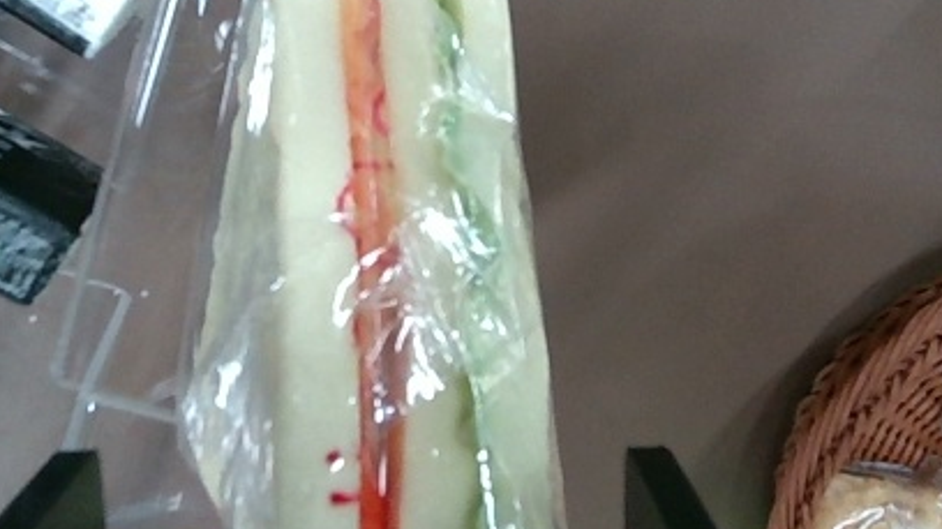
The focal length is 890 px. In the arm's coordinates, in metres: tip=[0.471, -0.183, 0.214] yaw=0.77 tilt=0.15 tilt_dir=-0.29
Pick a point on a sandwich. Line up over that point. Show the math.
Sandwich: at (384, 289)
Where the gripper would land: (372, 457)
Offset right in the picture: about 0.003 m
Offset up in the picture: about 0.032 m
Picture right, in the arm's axes = (cos(yaw), sin(yaw)) = (cos(0.77), sin(0.77)) = (0.718, 0.696)
Picture up, in the arm's axes = (-sin(yaw), cos(yaw)) = (-0.696, 0.718)
Move = offset right * picture right + offset up * picture up = 0.003 * (0.718, 0.696) + 0.032 * (-0.696, 0.718) = (-0.020, 0.025) m
Goal = tip + move = (0.471, -0.183) + (-0.020, 0.025) = (0.451, -0.158) m
Distance to move = sqrt((-0.020)^2 + 0.025^2) = 0.032 m
Lined up before the move (within 0.02 m)? 0.032 >= 0.02, so no
